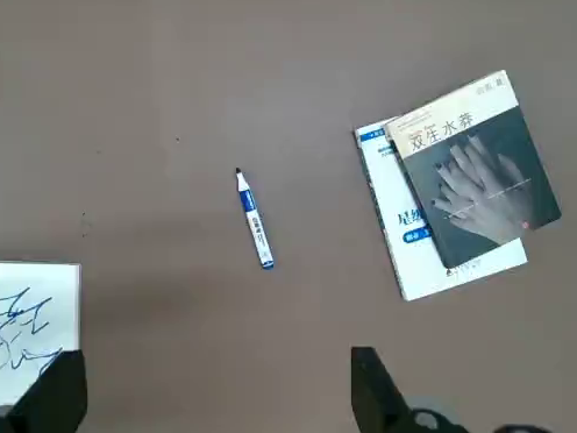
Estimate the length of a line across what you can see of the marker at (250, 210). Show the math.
Actual span ≈ 13.8 cm
Opposite edges: (237, 168), (269, 269)
Span in pixels = √((269 - 237)² + (269 - 168)²) = 106 px
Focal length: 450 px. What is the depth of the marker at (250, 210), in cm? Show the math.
Depth = focal length × actual span / span in pixels = 450 × 13.8 / 106 = 58.6 cm
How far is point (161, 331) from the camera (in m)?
0.597
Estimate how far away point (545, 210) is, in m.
0.585
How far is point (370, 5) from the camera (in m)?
0.586
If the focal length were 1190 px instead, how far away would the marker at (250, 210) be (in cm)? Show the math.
Depth = focal length × actual span / span in pixels = 1190 × 13.8 / 106 = 154.9 cm
